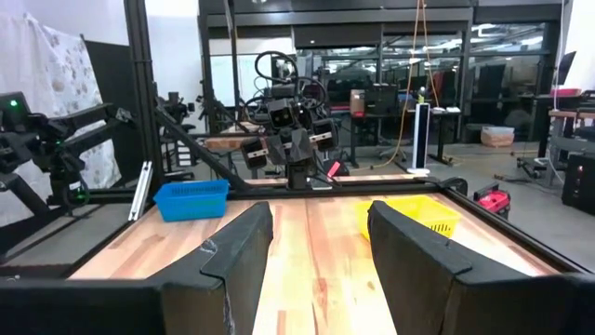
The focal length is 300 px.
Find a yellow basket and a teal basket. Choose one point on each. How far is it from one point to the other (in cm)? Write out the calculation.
Yellow basket: pixel (420, 207), depth ~ 59.2 cm
Teal basket: pixel (189, 200), depth ~ 63.6 cm
Offset in the image plane ~ 46.8 cm
Depth offset = 63.6 - 59.2 = 4.4 cm
Straight-line distance = sqrt(offset in the image plane**2 + depth offset**2) = sqrt(46.8**2 + 4.4**2) = 47.0 cm
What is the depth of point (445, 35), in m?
4.085
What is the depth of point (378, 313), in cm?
36.5
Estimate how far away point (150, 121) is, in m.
0.701
